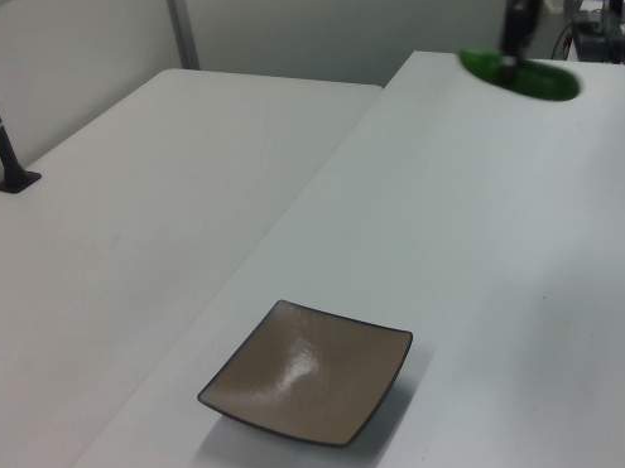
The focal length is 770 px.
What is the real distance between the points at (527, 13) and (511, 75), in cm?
9.2
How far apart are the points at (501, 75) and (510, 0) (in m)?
0.090
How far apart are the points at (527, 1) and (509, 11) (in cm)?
3.2
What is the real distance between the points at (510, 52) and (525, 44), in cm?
7.0
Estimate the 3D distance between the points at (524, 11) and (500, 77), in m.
0.097
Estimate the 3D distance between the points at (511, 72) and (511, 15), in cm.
8.4
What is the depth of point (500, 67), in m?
0.988
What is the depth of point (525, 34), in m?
0.959
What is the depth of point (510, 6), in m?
0.917
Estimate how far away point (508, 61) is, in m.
0.980
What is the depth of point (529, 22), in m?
0.955
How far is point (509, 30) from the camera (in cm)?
93.4
